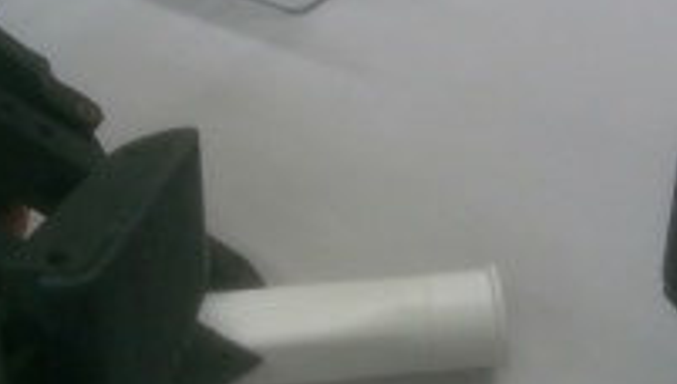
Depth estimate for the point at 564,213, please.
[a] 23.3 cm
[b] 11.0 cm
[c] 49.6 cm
a
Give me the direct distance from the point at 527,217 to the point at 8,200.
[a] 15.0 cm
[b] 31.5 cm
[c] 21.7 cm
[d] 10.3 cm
a
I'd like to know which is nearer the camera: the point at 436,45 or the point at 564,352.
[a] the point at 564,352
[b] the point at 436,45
a
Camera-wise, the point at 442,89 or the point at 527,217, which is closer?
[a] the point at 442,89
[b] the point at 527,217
b
